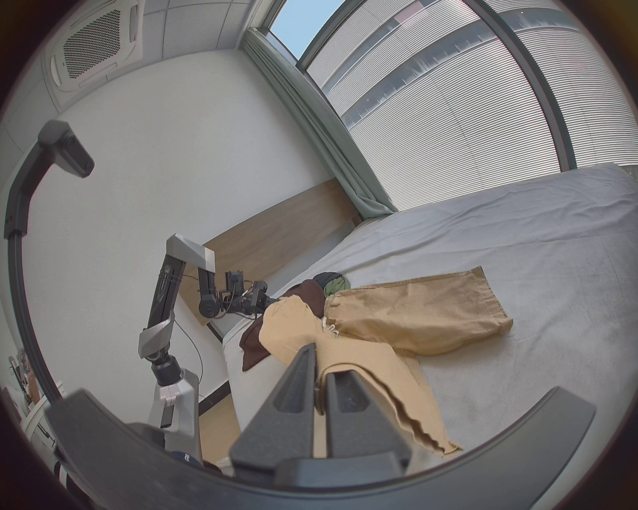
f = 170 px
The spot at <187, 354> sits 0.818 metres from the camera.
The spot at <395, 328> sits 0.339 metres from the camera.
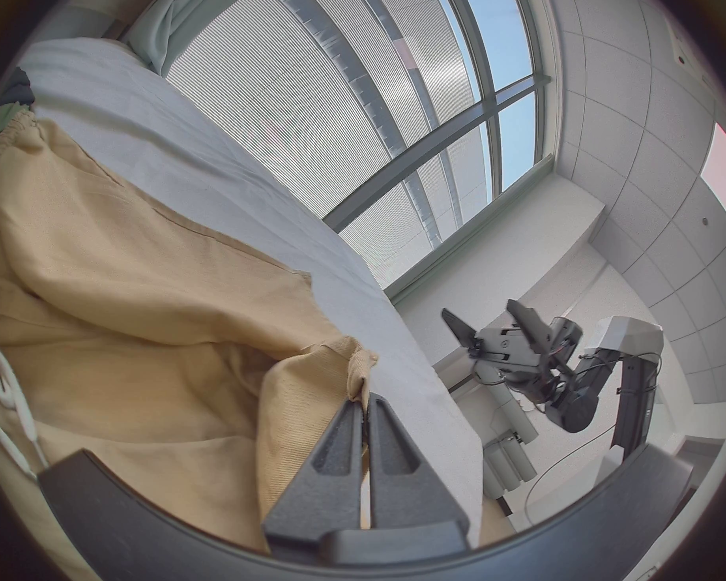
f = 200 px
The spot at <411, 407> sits 0.406 metres from the camera.
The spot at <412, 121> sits 1.101 metres from the camera.
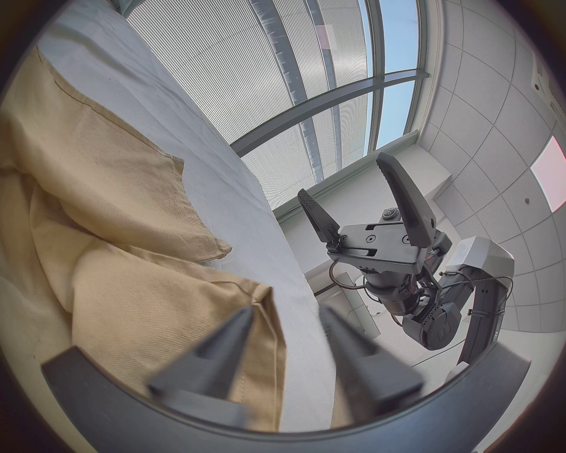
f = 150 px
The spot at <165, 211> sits 0.172 metres from the camera.
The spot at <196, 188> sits 0.296 metres from the camera.
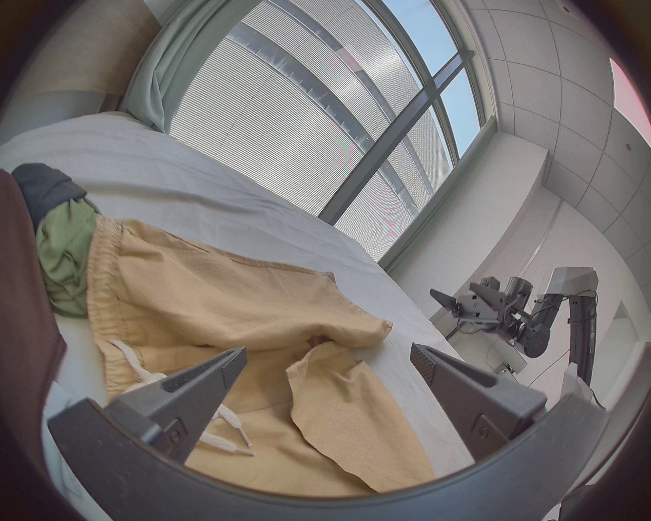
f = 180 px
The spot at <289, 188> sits 1.206 metres from the camera.
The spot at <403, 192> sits 1.639 metres from the camera.
